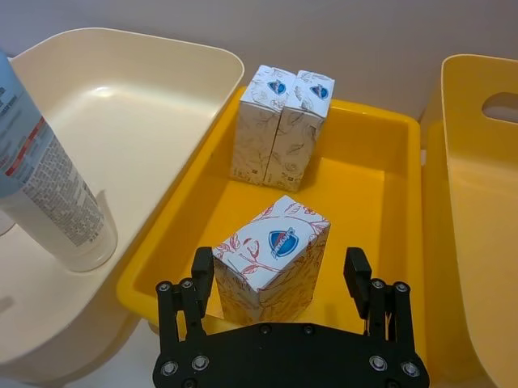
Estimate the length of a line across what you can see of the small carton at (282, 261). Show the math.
Real size ≈ 7.9 cm
Edges: (222, 307), (330, 225)
Size in the image = √((330 − 222)² + (307 − 225)²) = 136 px
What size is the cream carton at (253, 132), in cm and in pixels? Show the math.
Real size ≈ 11.1 cm
Edges: (239, 179), (274, 68)
Size in the image = √((274 − 239)² + (179 − 68)²) = 116 px
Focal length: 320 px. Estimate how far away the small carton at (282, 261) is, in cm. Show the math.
Depth = focal length × real size ÷ size in the image = 320 × 7.9 ÷ 136 = 18.6 cm
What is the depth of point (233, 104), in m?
0.307
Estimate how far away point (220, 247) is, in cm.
16.7
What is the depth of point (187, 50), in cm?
37.4
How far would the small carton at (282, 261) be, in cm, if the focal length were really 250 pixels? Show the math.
Depth = focal length × real size ÷ size in the image = 250 × 7.9 ÷ 136 = 14.5 cm
